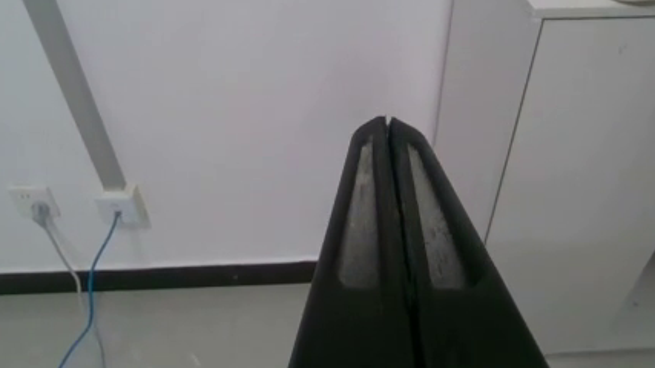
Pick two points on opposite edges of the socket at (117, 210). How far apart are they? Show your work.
Real size ≈ 6.8 cm
Opposite edges: (101, 215), (143, 204)
Size in the image = √((143 − 101)² + (215 − 204)²) = 43 px
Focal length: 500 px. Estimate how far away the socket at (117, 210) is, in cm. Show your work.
Distance from the camera = focal length × real size ÷ size in the image = 500 × 6.8 ÷ 43 = 79.1 cm
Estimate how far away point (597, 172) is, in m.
0.487
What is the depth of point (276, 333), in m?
0.848
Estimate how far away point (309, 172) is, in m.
0.758
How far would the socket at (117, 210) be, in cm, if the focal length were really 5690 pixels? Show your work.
Distance from the camera = focal length × real size ÷ size in the image = 5690 × 6.8 ÷ 43 = 899.8 cm
